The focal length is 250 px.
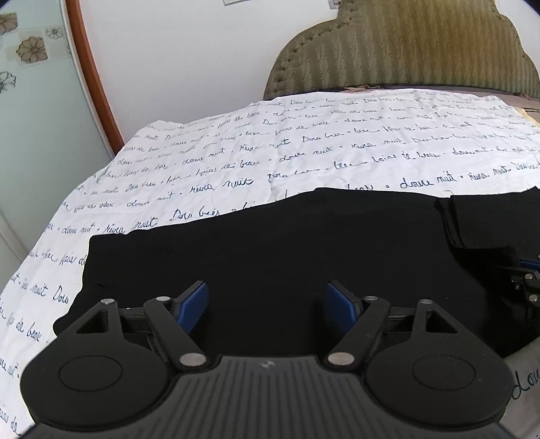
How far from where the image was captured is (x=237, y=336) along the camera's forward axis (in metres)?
0.158

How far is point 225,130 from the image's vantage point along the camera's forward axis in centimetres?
57.6

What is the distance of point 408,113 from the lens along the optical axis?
485 mm

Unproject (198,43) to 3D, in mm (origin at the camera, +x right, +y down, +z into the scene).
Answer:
(-317, -810, 884)

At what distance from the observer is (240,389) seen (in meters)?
0.050

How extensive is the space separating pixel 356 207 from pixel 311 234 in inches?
2.45

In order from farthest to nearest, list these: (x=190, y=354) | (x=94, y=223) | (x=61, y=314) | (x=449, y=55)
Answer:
(x=449, y=55) → (x=94, y=223) → (x=61, y=314) → (x=190, y=354)

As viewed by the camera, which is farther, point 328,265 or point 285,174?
point 285,174

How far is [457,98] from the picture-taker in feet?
1.815

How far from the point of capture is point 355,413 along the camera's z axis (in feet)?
0.133

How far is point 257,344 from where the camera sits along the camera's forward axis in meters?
0.153

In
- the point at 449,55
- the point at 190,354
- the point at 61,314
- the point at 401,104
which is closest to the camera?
the point at 190,354

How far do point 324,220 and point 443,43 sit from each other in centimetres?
133.0

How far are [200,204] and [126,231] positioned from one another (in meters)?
0.122

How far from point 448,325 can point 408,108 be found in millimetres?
617

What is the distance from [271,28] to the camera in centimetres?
84.9

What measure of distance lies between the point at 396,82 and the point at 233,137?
36.98 inches

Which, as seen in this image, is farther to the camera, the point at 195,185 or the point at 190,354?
the point at 195,185

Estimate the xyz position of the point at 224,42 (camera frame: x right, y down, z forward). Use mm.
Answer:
(-194, -799, 888)

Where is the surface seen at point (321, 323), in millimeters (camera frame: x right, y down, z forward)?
(35, 65, 155)

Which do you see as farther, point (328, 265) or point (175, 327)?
point (328, 265)

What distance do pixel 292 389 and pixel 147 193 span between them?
0.429 m

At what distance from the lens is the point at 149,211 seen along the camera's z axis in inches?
14.05
